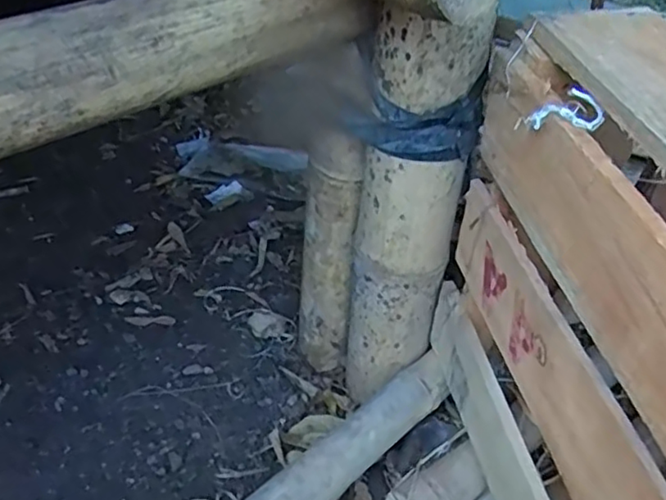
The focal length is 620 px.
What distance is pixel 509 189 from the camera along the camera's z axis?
42.1 cm

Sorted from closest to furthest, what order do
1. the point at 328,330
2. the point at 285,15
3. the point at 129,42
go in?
the point at 129,42
the point at 285,15
the point at 328,330

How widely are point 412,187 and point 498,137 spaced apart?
0.305 ft

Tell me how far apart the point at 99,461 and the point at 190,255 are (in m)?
0.336

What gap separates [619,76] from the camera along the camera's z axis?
0.331 meters

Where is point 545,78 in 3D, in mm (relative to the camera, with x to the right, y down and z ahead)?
(125, -100, 365)

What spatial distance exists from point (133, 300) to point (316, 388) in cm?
27.2

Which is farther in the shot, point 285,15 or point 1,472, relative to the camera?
point 1,472

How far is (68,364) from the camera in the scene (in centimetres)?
70.9

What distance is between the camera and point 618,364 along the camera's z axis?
322mm

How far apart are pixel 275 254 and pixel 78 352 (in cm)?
30.0

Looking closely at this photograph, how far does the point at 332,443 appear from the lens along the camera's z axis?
0.548m

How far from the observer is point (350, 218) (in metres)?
0.592

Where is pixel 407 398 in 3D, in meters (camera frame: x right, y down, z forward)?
(0.070, 0.140, 0.590)

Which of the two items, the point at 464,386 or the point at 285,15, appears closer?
the point at 285,15

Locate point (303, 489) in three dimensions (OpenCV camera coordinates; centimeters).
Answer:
(-2.4, 19.8, 51.5)

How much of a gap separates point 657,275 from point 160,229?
764mm

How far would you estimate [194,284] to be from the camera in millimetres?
845

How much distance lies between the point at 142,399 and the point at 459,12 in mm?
533

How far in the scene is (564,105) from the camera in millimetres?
343

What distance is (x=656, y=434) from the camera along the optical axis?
0.981ft

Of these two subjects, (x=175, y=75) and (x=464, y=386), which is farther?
(x=464, y=386)

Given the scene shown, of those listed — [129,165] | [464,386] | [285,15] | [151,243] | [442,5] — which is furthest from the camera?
[129,165]
